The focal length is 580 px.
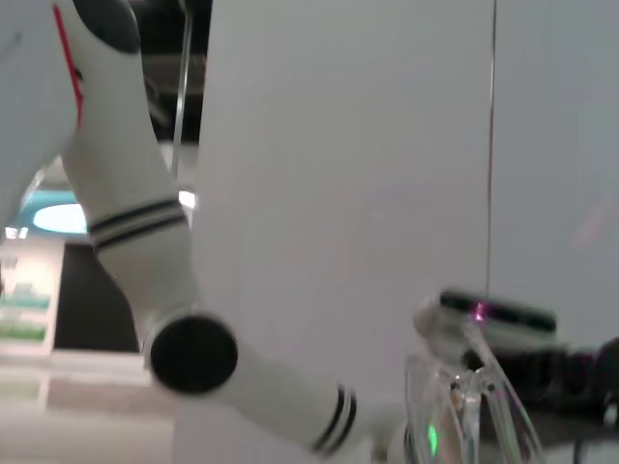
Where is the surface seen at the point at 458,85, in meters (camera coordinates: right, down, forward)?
(0.177, -0.184, 0.729)

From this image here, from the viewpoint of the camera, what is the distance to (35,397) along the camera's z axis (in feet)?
11.027

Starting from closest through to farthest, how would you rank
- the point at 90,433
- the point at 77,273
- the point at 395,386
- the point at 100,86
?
the point at 100,86 < the point at 395,386 < the point at 90,433 < the point at 77,273

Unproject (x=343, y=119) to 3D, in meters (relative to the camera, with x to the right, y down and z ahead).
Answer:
(0.035, -0.145, 0.739)

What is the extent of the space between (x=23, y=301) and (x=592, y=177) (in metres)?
3.916

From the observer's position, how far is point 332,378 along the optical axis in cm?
69.6

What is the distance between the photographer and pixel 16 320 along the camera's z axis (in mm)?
3851

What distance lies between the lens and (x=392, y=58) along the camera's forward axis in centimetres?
74.4

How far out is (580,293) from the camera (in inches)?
26.81

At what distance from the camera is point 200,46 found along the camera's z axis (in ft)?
10.722

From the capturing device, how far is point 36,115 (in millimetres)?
300

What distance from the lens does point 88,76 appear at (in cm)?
36.4

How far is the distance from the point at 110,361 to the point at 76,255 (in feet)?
2.464

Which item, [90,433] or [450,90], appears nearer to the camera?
[450,90]

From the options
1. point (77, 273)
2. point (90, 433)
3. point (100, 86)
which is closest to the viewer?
point (100, 86)

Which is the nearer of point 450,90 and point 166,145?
point 450,90

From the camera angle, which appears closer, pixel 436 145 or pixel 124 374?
pixel 436 145

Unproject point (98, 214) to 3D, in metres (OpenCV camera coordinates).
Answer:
(-0.146, -0.014, 0.395)

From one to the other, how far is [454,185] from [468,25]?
20.5 centimetres

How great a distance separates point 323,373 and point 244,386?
27.7 cm

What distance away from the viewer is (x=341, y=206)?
72.4 cm

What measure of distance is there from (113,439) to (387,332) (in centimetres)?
270.0

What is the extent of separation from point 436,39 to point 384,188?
202mm
